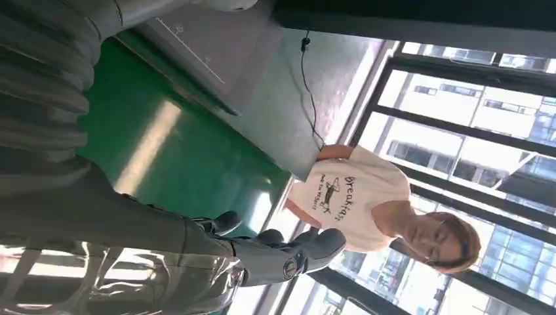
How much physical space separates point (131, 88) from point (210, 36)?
10.9 cm

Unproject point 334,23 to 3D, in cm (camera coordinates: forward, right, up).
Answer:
(36.2, 7.1, 17.5)

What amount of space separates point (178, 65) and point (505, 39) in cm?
32.9

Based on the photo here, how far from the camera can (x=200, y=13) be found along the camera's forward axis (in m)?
0.30

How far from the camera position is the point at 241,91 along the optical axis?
40.6 centimetres

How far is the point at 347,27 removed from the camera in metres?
0.36

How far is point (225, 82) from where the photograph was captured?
37.1 cm

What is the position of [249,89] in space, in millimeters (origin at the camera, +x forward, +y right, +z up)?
(420, -43, 103)

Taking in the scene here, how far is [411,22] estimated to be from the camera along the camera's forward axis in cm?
30.3

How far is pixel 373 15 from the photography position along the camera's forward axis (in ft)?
1.06

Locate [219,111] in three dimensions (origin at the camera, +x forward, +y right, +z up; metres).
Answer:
(0.411, -0.085, 0.070)

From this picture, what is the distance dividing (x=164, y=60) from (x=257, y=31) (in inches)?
5.51

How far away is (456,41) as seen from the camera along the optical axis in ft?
0.96

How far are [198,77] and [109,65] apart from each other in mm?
91

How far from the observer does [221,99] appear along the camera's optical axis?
37.8 centimetres

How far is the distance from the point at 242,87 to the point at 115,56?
0.531ft

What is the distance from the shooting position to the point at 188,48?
1.008 feet
